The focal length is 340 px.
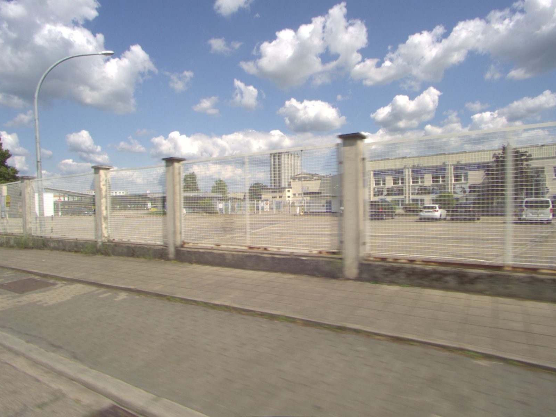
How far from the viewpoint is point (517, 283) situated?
4.57m

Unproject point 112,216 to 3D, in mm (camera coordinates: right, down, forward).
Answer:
(-4738, 220, 9734)

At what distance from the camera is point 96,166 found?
378 inches

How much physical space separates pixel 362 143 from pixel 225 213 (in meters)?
3.18

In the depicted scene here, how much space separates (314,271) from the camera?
6126 mm

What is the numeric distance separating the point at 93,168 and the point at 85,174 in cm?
68

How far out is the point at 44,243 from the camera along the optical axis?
37.3ft

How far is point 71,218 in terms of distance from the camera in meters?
10.6

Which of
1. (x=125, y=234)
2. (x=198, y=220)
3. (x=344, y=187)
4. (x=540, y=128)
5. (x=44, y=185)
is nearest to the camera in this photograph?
(x=540, y=128)

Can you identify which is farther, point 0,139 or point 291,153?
point 0,139

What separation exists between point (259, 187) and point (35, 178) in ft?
32.7

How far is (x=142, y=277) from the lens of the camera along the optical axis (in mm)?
6712

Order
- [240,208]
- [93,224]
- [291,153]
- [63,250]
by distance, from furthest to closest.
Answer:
1. [63,250]
2. [93,224]
3. [240,208]
4. [291,153]

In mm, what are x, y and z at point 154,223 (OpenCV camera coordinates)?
(-3149, 371, 8697)

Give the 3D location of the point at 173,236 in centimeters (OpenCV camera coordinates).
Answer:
(-249, 64, 812)

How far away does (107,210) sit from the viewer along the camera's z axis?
975cm

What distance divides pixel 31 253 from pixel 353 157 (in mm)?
10283

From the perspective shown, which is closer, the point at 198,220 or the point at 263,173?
the point at 263,173

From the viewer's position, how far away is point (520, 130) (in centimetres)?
467

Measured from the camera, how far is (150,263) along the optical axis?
8079 millimetres

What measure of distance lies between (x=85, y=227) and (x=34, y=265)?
2.01 m

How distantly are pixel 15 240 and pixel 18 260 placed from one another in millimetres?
4088

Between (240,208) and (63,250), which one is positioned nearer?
(240,208)
